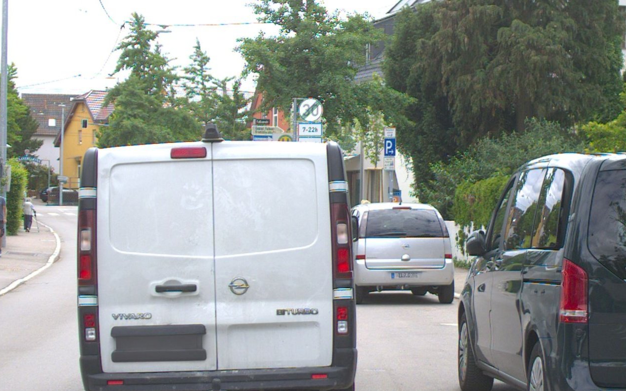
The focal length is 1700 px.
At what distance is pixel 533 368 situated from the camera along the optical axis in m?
11.0

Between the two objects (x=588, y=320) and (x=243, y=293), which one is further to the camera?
(x=243, y=293)

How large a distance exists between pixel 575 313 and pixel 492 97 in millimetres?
34782

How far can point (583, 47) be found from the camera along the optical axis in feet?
147

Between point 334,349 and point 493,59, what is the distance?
35.0 m

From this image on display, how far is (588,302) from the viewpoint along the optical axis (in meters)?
9.89

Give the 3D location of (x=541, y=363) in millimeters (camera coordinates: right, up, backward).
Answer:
(1460, -1064, -10839)

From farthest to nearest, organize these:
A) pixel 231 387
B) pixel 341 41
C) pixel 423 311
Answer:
pixel 341 41 > pixel 423 311 > pixel 231 387

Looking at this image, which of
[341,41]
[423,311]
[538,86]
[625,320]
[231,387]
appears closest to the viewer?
[625,320]

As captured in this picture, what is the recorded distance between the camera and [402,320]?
22.7 meters

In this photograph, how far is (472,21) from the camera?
4502 cm

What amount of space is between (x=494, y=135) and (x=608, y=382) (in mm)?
36806

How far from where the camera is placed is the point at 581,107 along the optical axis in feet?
145

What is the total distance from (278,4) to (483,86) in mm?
6056

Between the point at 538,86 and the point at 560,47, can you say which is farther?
the point at 538,86

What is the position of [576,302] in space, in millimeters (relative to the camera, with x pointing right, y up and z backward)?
(1535, -620, -9900)

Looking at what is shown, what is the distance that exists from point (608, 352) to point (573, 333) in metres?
0.28

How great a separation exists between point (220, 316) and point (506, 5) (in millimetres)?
35616

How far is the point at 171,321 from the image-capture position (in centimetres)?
1066

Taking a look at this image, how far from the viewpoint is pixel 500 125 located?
1819 inches

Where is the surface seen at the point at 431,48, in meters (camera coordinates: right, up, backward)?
(3.36, 4.14, -48.40)

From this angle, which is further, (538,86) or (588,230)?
(538,86)

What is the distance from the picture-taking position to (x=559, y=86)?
4405cm
